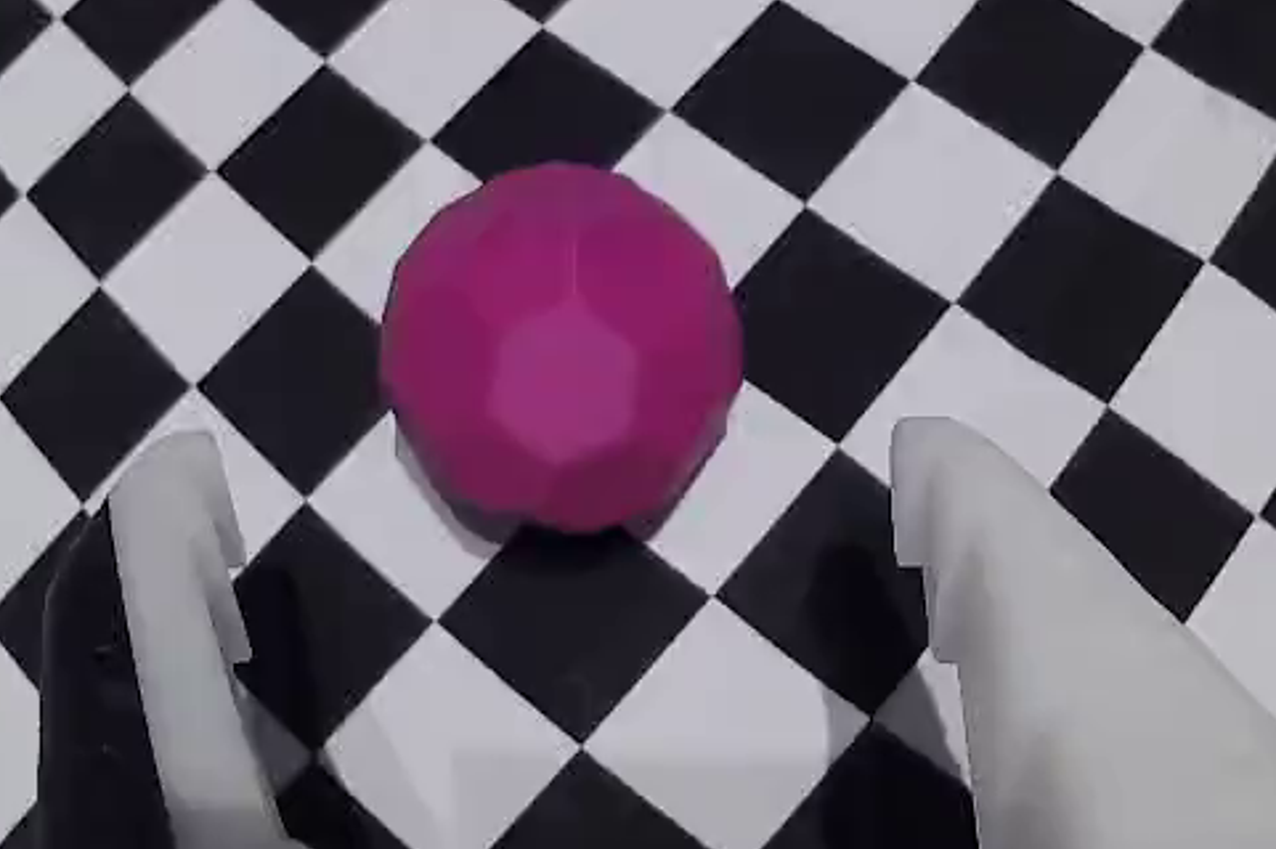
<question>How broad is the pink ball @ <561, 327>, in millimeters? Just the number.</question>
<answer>32</answer>
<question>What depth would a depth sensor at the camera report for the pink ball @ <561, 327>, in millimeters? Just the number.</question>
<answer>121</answer>
